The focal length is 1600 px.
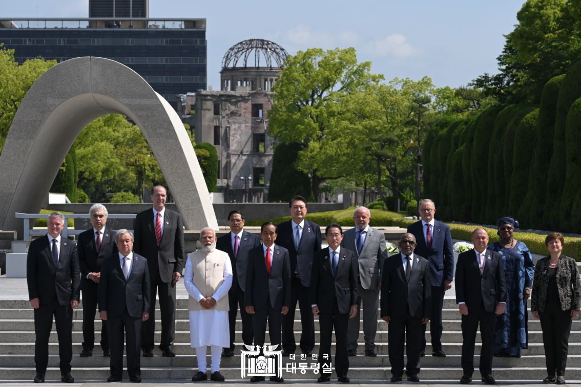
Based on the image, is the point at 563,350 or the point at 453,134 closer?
the point at 563,350

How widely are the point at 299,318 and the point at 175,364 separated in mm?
2542

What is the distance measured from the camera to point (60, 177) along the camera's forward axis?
7697 centimetres

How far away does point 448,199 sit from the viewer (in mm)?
70896

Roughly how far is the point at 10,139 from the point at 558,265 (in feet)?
51.9

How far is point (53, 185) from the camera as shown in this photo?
77029 mm

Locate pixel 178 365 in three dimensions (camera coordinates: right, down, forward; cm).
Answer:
(-130, 199, 1842)

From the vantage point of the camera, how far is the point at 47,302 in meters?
17.3

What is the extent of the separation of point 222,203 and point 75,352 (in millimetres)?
55001

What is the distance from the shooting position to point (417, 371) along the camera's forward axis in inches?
684

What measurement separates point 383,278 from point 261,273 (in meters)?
1.33

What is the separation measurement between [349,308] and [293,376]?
1.04 metres

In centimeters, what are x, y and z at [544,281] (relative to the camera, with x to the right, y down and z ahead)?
(279, 96, 1753)

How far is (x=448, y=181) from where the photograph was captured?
7096 cm

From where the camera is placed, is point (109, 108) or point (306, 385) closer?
point (306, 385)

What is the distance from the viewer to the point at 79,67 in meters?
30.4

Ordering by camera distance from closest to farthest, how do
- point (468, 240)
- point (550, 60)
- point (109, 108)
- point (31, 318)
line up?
point (31, 318), point (109, 108), point (468, 240), point (550, 60)

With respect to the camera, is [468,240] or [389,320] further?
[468,240]

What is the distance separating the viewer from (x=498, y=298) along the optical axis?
1742 centimetres

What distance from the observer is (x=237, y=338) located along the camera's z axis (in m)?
19.8

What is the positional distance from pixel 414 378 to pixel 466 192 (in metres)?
47.6

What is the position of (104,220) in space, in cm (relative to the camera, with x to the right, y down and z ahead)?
(-213, 31, 1824)

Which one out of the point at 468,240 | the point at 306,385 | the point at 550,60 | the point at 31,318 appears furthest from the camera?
the point at 550,60
